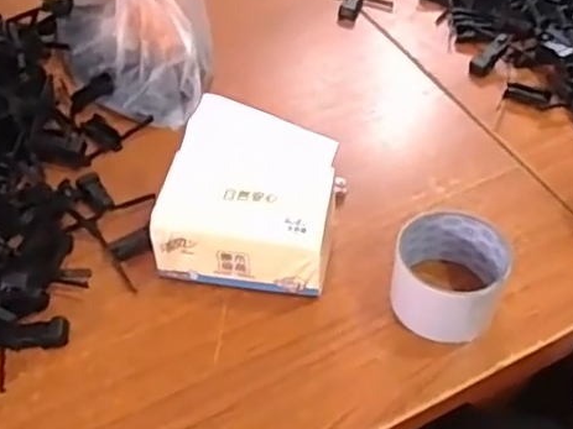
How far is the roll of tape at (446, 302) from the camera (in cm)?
56.7
